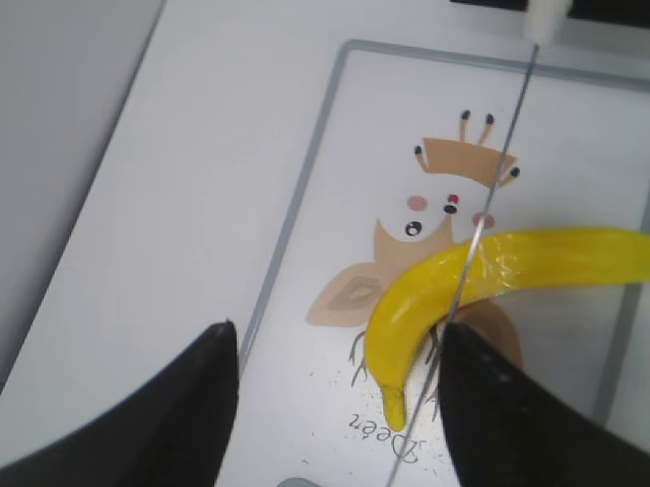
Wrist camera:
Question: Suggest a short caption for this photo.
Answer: Banana resting on a cartoon deer print

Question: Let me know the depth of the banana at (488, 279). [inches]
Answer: 11.2

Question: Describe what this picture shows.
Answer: A yellow banana lies across a white surface printed with a cartoon deer, with dark gripper fingers blurred at the bottom and a thin pale rod crossing the view.

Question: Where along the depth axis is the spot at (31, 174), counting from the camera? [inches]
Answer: 15.2

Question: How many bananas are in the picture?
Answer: Just one

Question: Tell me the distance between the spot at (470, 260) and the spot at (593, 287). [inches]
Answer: 3.0

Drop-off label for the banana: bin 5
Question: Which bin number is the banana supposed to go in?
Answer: The banana should go in bin 5.

